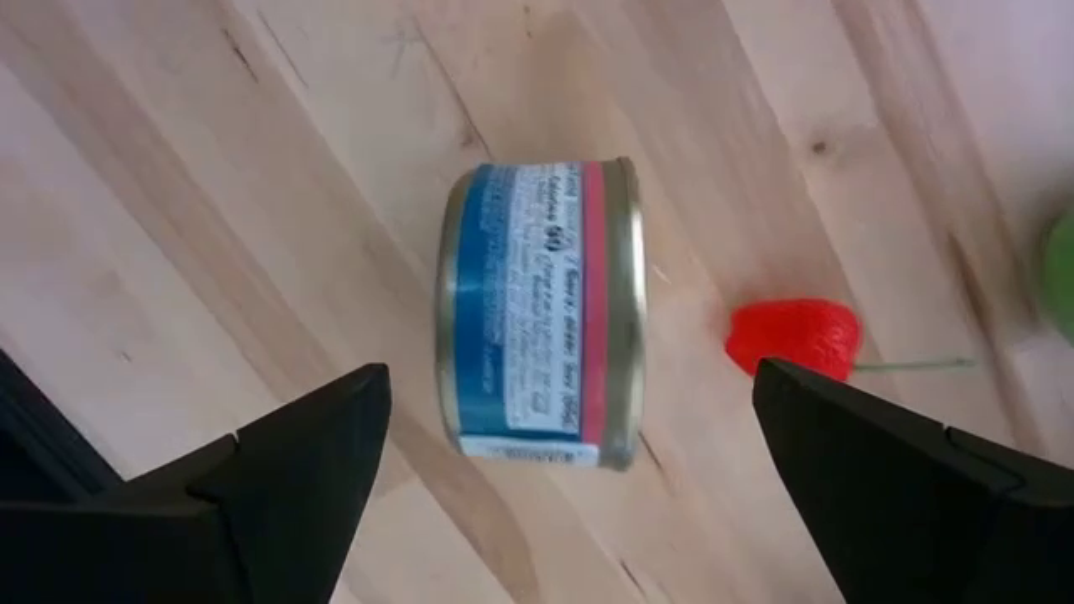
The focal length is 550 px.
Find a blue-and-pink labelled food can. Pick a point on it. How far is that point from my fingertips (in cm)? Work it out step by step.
Where the fingertips would meet: pixel (587, 390), depth ≈ 10.9 cm
Blue-and-pink labelled food can: pixel (542, 250), depth ≈ 11.7 cm
Ahead = object depth − fingertip depth = 11.7 − 10.9 = 0.8 cm
Right of the fingertips ≈ -0.9 cm
Down from the fingertips ≈ -2.9 cm
Total distance = √(ahead² + right² + down²) = √(0.8² + (-0.9)² + (-2.9)²) = 3.1 cm
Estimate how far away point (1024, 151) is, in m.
0.19
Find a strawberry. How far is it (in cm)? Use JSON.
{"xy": [802, 333], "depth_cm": 17.4}
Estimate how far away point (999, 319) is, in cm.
20.3
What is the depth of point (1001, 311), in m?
0.20
